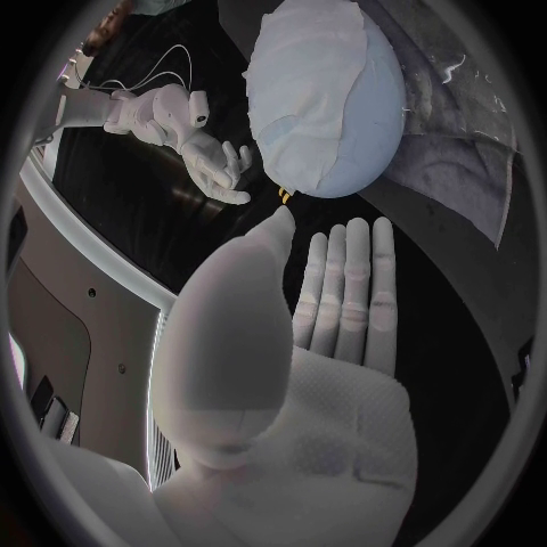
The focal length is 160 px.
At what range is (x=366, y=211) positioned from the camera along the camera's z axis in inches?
11.43

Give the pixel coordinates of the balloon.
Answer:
(332,97)
